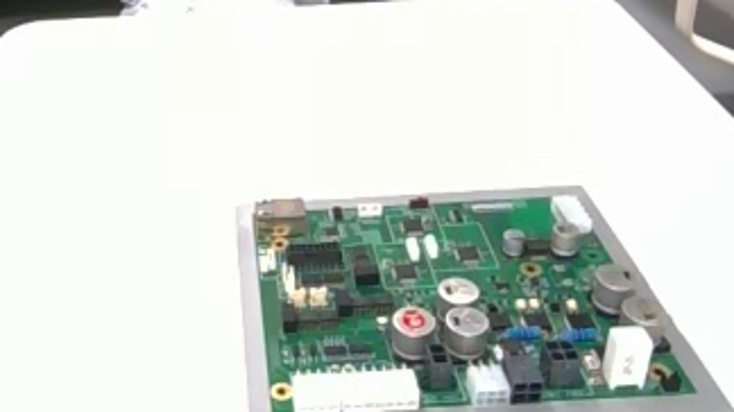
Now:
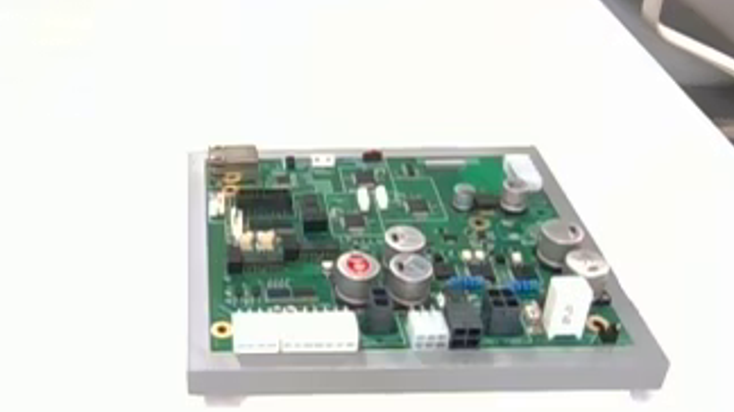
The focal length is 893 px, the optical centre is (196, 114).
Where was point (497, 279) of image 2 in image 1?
[553, 329]
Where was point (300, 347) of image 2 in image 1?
[361, 408]
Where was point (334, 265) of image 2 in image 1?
[389, 321]
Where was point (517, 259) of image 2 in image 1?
[572, 306]
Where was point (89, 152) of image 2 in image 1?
[130, 198]
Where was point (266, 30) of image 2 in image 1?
[298, 64]
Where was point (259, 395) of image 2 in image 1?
out of view
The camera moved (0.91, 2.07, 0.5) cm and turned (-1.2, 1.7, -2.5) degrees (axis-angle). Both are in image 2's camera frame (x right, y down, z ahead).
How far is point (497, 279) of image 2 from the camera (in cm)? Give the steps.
In image 1: (553, 329)
Lens distortion: small
Without the rotation = (553, 329) rotated by (1.2, -1.7, 2.5) degrees = (512, 322)
Shift in y = 322 - 279 = 43 px
Pixels from centre = 322 - 114 = 208 px
Depth = (focal length × move down - pixels from centre × move ahead) / shift = (893 × 2.07 - 208 × 0.5) / 43 = (1848.51 - 104) / 43 = 1744.51 / 43 = 40.6 cm
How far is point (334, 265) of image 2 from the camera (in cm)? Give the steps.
In image 1: (389, 321)
Lens distortion: small
Without the rotation = (389, 321) rotated by (1.2, -1.7, 2.5) degrees = (352, 308)
Shift in y = 308 - 265 = 43 px
Pixels from centre = 308 - 114 = 194 px
Depth = (focal length × move down - pixels from centre × move ahead) / shift = (893 × 2.07 - 194 × 0.5) / 43 = (1848.51 - 97) / 43 = 1751.51 / 43 = 40.7 cm
